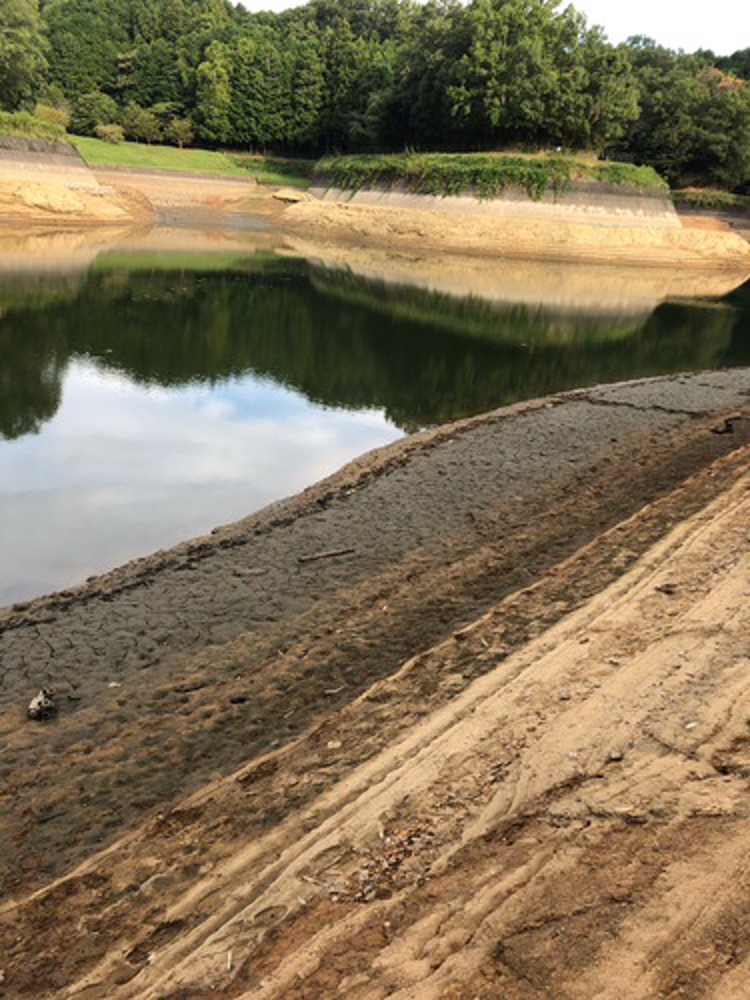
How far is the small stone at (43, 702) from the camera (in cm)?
590.6
